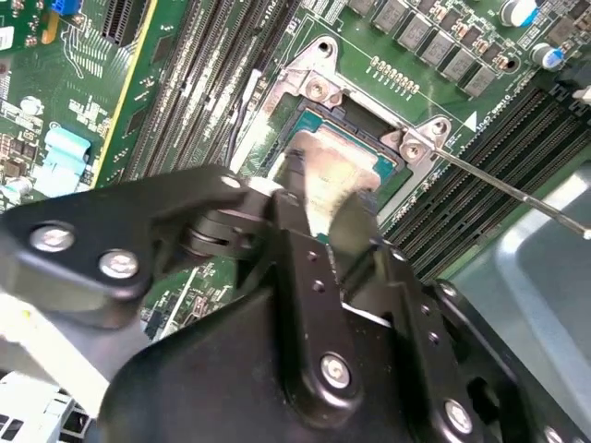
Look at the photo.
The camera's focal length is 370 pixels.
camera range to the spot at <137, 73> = 0.115 m
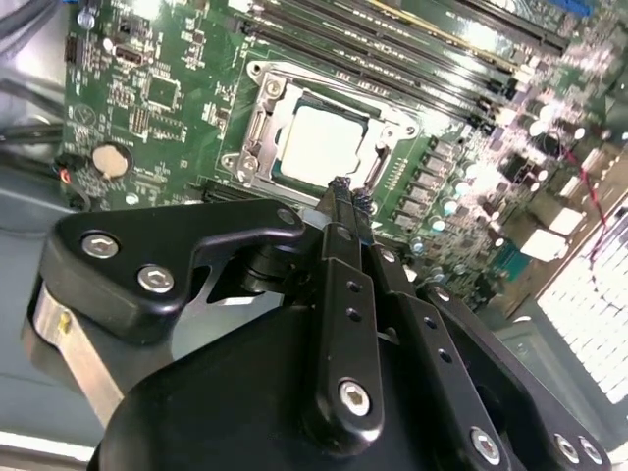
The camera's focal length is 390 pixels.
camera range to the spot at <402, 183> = 0.245 m
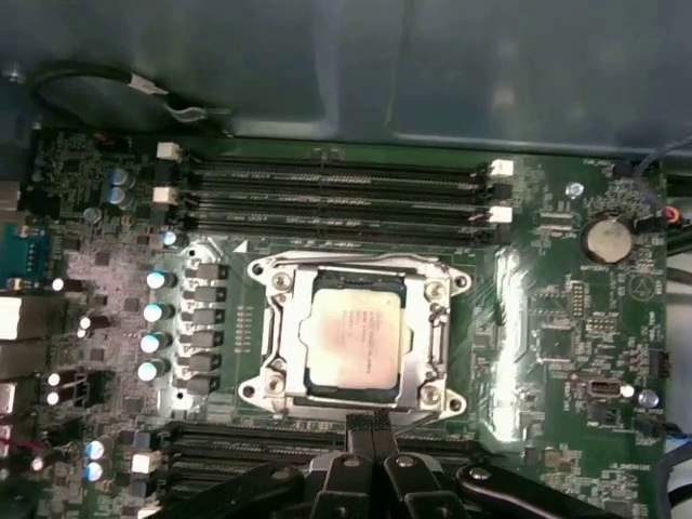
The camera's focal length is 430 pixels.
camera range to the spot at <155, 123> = 0.197 m
